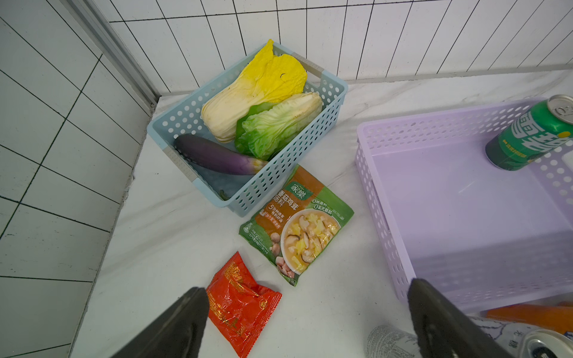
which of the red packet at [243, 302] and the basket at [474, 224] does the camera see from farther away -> basket
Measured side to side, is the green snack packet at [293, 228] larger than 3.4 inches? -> Yes
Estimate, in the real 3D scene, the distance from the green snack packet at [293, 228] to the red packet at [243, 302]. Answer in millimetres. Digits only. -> 118
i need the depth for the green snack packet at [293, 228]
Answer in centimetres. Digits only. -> 32
